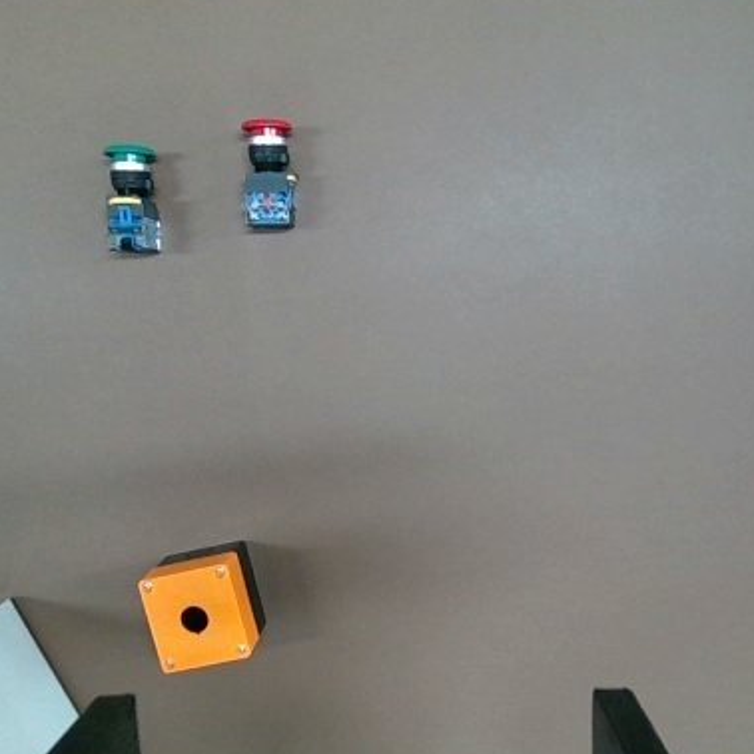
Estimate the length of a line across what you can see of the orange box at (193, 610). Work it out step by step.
Physical span ~ 8.5 cm
Endpoints: (149, 622), (257, 595)
Apparent span = sqrt((257 - 149)**2 + (622 - 595)**2) = 111 px
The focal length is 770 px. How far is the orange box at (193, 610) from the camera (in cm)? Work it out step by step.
Distance from the camera = focal length * physical span / apparent span = 770 * 8.5 / 111 = 59.0 cm
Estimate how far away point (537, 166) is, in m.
0.602
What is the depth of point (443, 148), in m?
0.601
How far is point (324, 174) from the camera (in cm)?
60.6
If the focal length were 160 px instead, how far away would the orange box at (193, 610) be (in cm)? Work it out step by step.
Distance from the camera = focal length * physical span / apparent span = 160 * 8.5 / 111 = 12.3 cm
